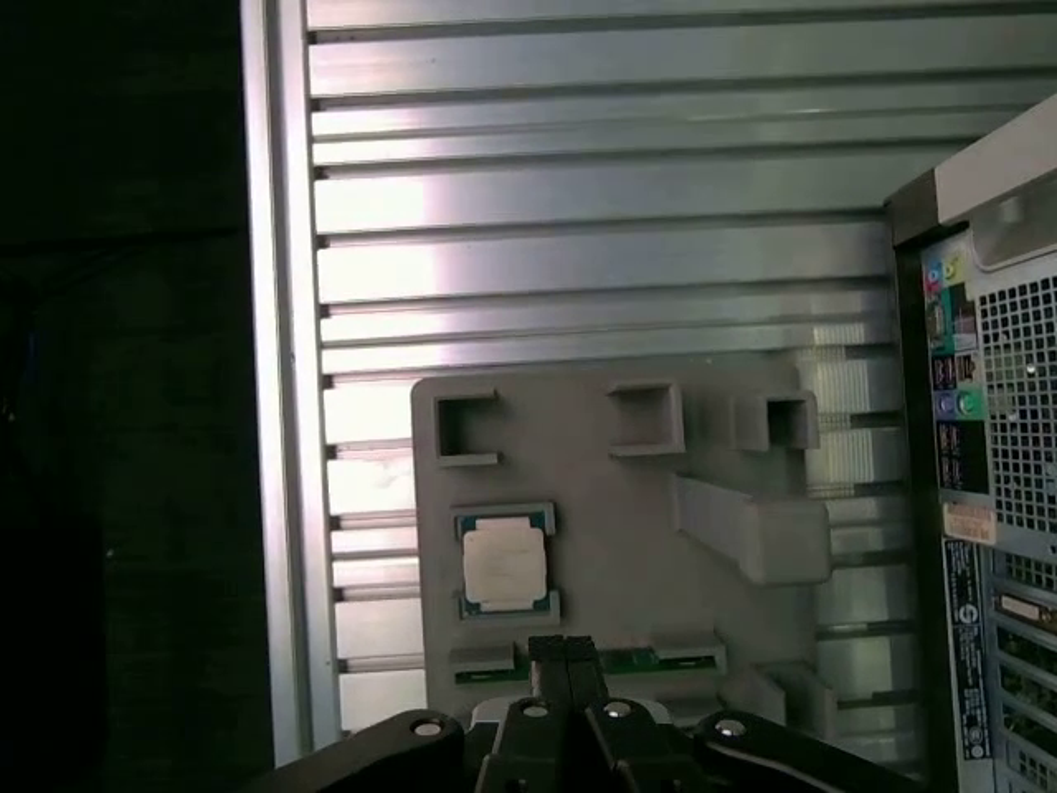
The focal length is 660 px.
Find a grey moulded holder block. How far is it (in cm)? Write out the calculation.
Location: (777, 537)
Edge pixels: (742, 573), (756, 496)
Apparent span = sqrt((756 - 742)**2 + (573 - 496)**2) = 78 px
Physical span ~ 2.8 cm
Distance from the camera = focal length * physical span / apparent span = 660 * 2.8 / 78 = 23.7 cm
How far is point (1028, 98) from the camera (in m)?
0.382
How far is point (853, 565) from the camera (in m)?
0.371
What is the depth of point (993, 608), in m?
0.344
